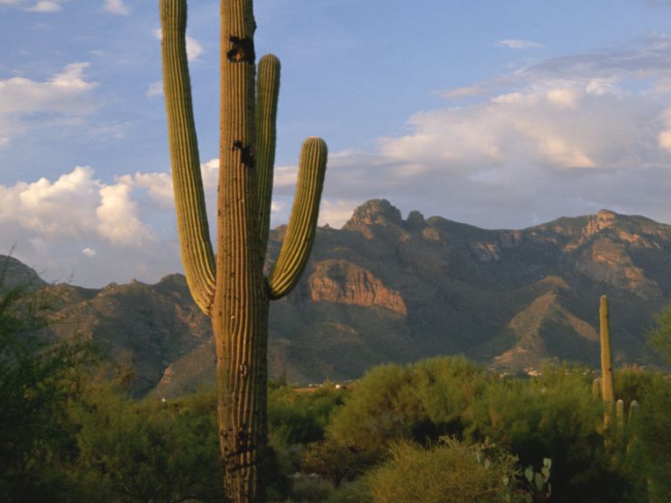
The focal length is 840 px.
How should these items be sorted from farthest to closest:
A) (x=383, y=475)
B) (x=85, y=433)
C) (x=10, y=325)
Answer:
(x=85, y=433), (x=383, y=475), (x=10, y=325)

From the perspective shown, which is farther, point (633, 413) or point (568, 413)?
point (568, 413)

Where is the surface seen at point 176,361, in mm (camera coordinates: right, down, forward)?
(-14612, 10061, 76968)

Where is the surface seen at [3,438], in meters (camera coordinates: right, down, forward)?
(-3.41, 1.92, 8.61)

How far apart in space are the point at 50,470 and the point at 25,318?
6.46ft

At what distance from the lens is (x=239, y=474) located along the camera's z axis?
8.99 m

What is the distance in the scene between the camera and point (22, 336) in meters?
9.49

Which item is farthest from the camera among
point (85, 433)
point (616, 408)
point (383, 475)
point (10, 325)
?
point (616, 408)

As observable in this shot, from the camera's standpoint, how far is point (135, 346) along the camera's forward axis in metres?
77.4

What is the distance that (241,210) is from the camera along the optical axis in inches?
373

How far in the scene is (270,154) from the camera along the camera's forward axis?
1084cm

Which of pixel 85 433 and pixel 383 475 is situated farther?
pixel 85 433

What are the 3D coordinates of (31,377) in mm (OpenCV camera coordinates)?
(-3240, 1337, 8949)

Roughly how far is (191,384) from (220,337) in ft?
199

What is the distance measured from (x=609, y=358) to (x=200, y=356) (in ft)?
203

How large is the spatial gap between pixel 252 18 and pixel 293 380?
69.6 m

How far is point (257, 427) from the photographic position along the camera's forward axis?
29.9 feet

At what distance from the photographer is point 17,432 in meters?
8.66

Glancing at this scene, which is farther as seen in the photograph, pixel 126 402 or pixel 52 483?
pixel 126 402

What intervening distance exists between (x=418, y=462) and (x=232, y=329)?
3.22 m

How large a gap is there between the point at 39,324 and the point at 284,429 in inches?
465

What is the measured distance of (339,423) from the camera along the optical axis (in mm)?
18709

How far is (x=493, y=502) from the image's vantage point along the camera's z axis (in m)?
10.5
